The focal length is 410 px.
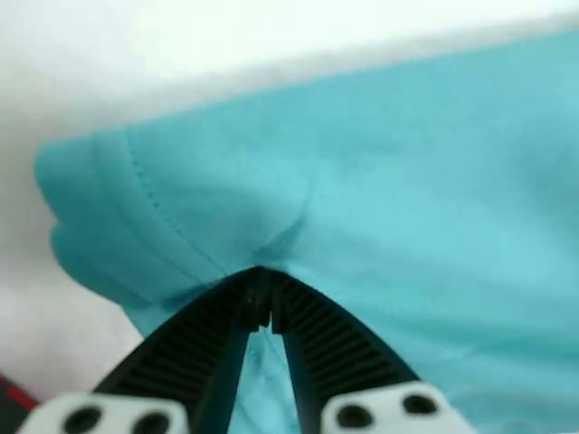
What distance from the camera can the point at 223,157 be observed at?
0.360ft

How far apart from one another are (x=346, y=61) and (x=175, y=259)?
0.075 meters

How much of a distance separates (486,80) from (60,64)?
10.6 centimetres

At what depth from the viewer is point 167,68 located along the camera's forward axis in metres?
0.103

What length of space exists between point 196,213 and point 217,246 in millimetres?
13

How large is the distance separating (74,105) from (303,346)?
8.3 centimetres

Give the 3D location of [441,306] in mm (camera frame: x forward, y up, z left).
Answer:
(146, -34, -57)

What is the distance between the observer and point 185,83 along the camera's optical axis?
105 mm

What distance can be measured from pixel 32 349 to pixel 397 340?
0.142 meters

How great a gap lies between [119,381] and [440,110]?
0.098 m

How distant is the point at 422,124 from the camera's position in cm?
10.9

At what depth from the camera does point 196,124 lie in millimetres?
106

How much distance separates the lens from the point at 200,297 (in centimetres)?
11.1

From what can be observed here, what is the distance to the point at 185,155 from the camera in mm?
109

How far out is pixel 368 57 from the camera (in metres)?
0.103

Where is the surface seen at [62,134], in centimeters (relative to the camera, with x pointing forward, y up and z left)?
(11.0, 2.1, 5.8)

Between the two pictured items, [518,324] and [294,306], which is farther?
[518,324]

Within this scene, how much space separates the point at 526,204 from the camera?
124mm

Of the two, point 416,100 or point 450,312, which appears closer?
point 416,100

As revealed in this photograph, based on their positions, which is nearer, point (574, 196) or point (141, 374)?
point (141, 374)

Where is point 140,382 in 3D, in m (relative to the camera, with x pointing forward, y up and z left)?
(0.082, -0.034, 0.028)
